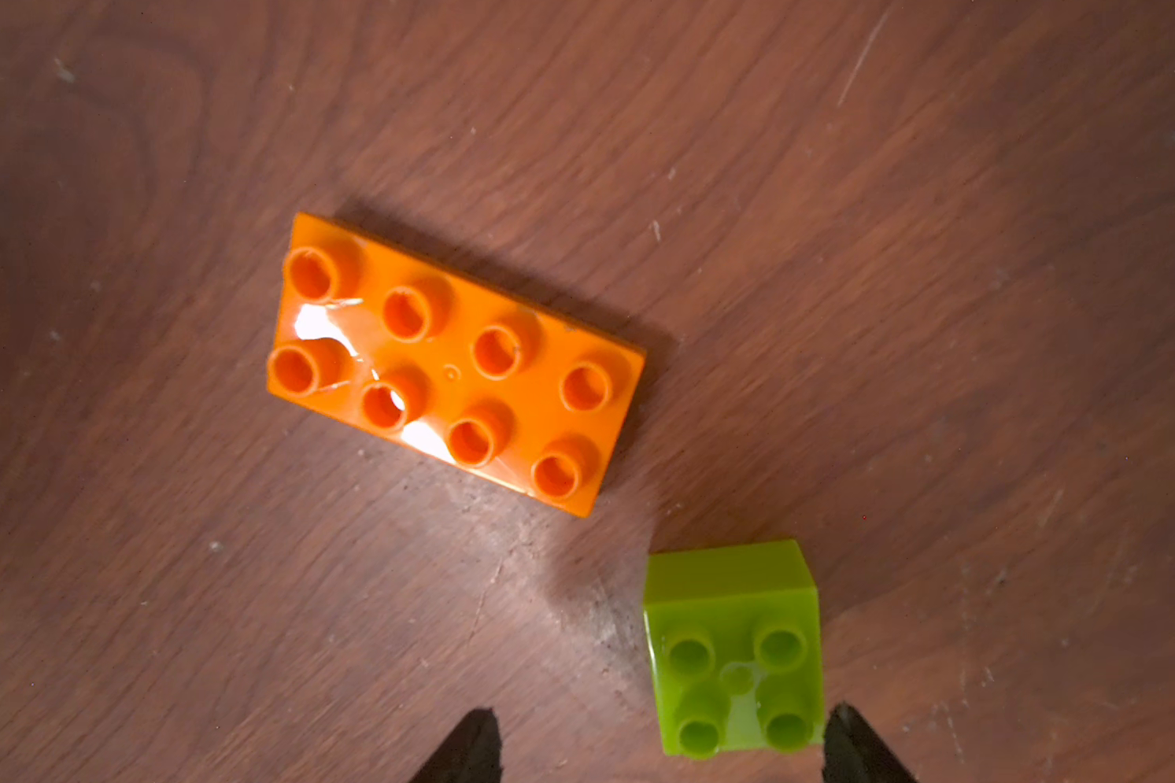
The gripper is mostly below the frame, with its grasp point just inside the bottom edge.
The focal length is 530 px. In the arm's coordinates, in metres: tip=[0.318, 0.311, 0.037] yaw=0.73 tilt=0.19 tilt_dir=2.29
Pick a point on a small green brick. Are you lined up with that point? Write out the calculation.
Small green brick: pixel (733, 655)
Where the gripper would land: (668, 716)
Gap right in the picture ≈ 0.011 m
Gap up in the picture ≈ 0.011 m
Picture right, in the arm's axes = (cos(yaw), sin(yaw)) = (cos(0.73), sin(0.73)) = (0.745, 0.667)
Picture up, in the arm's axes = (-sin(yaw), cos(yaw)) = (-0.667, 0.745)
Move = gap right × picture right + gap up × picture up = 0.011 × (0.745, 0.667) + 0.011 × (-0.667, 0.745) = (0.001, 0.016) m
Target = tip + move = (0.318, 0.311) + (0.001, 0.016) = (0.319, 0.327) m
Length of the move = √(0.001² + 0.016²) = 0.016 m
Lined up (within 0.02 m)? 0.016 < 0.02, so yes
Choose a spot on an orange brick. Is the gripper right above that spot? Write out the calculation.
Orange brick: pixel (454, 364)
Where the gripper would land: (668, 716)
Gap right in the picture ≈ -0.040 m
Gap up in the picture ≈ 0.060 m
Picture right, in the arm's axes = (cos(yaw), sin(yaw)) = (cos(0.73), sin(0.73)) = (0.745, 0.667)
Picture up, in the arm's axes = (-sin(yaw), cos(yaw)) = (-0.667, 0.745)
Move = gap right × picture right + gap up × picture up = -0.040 × (0.745, 0.667) + 0.060 × (-0.667, 0.745) = (-0.070, 0.018) m
Target = tip + move = (0.318, 0.311) + (-0.070, 0.018) = (0.248, 0.329) m
Length of the move = √((-0.070)² + 0.018²) = 0.072 m
Lined up (within 0.02 m)? 0.072 ≥ 0.02, so no
